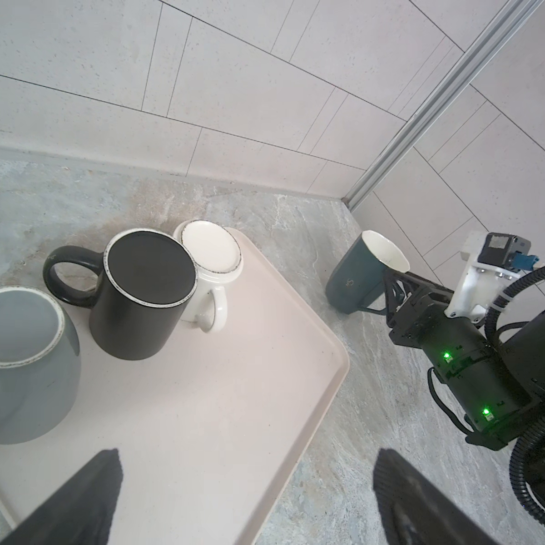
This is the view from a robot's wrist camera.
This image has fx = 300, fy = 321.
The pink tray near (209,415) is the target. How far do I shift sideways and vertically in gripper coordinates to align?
Left by 3.6 cm; down by 16.0 cm.

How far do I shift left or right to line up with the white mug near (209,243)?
Left by 3.8 cm.

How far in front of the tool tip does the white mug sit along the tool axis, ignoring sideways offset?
25.4 cm.

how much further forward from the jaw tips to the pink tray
16.6 cm.

